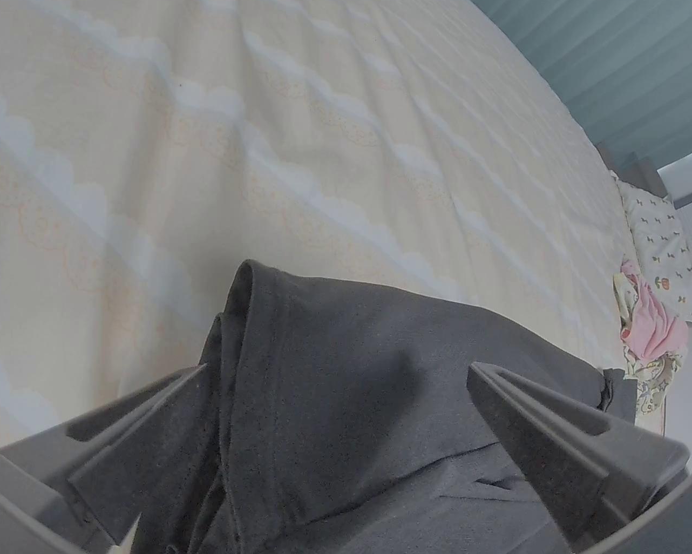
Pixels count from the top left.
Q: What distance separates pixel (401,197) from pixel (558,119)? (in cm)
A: 82.5
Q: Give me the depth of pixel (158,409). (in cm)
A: 6.5
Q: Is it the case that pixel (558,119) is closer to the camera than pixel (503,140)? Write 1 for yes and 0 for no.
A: 0
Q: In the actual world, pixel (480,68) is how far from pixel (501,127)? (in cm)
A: 15.0
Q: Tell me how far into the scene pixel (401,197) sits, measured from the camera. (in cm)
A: 17.1
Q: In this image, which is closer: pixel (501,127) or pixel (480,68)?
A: pixel (501,127)
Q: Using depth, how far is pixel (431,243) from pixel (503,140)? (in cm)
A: 23.7
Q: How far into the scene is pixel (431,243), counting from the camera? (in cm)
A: 17.4
